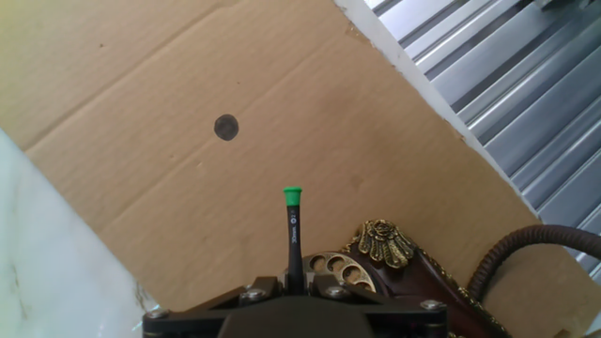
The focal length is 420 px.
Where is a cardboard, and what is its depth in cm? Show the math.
Position in the image: (119, 90)
Edges: (27, 154), (486, 154)
Span in the image = 486 - 27 = 459 px
Actual span ≈ 40.0 cm
Depth = focal length × actual span / span in the image = 420 × 40.0 / 459 = 36.6 cm
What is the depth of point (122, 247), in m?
0.340
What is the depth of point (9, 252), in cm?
33.2
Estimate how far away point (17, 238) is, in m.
0.334
